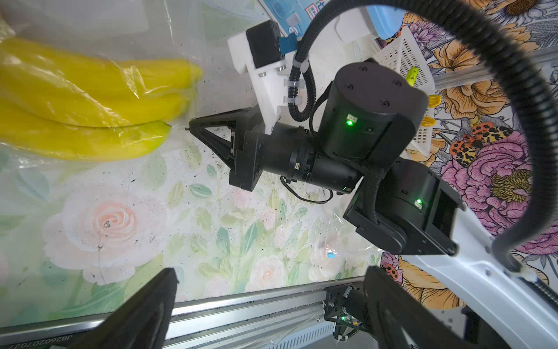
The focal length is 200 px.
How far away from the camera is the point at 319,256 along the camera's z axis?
0.481m

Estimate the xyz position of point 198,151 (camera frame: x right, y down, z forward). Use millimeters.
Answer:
(-109, -24, 287)

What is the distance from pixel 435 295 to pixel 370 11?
822 millimetres

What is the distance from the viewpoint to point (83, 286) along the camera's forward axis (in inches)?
8.37

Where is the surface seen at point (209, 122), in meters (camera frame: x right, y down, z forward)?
(-0.072, -0.049, 0.222)

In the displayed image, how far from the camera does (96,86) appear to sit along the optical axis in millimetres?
185

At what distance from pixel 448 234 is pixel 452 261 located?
2.2 cm

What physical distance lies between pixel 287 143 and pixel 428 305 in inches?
32.68

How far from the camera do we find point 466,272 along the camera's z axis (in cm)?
17.4

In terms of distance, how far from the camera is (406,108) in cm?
13.4

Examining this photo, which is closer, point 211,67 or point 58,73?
point 58,73

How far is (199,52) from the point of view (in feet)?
0.928

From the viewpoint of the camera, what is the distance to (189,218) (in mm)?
283

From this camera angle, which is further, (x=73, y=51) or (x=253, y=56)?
(x=73, y=51)

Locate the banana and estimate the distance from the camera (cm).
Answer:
(91, 99), 18.4 cm

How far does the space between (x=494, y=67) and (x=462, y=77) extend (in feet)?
3.145

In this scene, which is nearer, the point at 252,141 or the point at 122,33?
the point at 252,141

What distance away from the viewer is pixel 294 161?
0.196 metres
